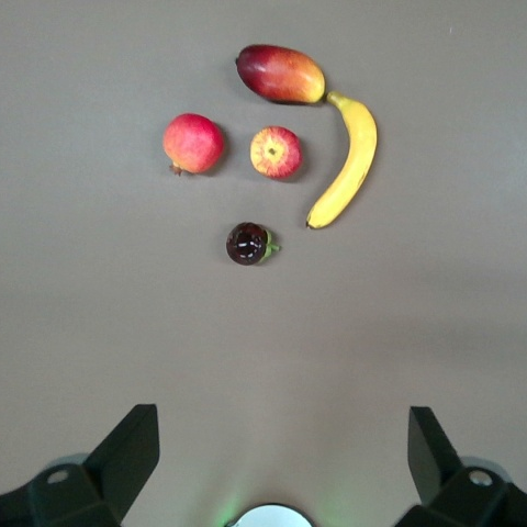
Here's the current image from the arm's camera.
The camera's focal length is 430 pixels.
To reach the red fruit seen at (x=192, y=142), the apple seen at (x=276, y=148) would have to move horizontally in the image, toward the left.
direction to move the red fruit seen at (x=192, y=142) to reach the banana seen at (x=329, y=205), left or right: right
